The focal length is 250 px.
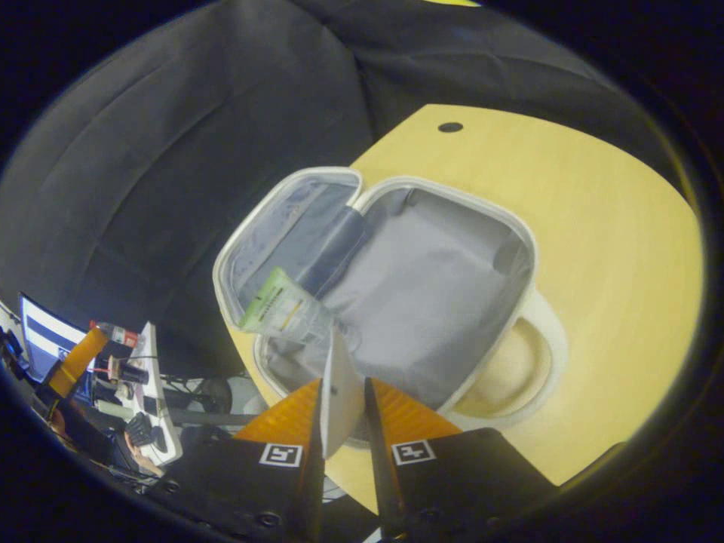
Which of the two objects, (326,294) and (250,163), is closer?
(326,294)

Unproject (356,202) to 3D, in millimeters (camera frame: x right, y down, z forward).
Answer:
(-6, -98, 291)

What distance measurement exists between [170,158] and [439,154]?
0.764 m

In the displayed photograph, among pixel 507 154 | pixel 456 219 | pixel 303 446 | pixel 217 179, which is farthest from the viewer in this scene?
pixel 217 179

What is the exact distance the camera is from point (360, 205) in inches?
11.40

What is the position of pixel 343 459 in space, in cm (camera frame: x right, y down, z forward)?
(-1.5, 24.6, 19.8)

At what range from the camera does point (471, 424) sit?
0.522 feet

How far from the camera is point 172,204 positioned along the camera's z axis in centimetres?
60.2

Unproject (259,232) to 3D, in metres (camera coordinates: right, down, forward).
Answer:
(-0.178, -0.079, 0.392)

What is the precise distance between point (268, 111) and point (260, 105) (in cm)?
3.9

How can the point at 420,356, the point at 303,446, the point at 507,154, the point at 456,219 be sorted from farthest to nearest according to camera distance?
the point at 507,154, the point at 456,219, the point at 420,356, the point at 303,446

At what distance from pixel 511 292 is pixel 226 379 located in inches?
51.37

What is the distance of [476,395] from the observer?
0.612ft

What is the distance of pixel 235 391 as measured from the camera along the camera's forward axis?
0.951m

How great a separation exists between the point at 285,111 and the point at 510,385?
0.946m

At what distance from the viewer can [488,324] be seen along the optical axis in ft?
0.671

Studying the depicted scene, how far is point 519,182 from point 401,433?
1.175 feet

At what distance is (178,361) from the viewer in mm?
792

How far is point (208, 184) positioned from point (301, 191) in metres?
0.502

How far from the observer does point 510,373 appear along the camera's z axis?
0.596 feet

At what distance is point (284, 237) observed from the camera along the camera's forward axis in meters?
0.391

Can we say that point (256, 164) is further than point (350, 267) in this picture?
Yes

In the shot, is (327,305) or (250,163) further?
(250,163)
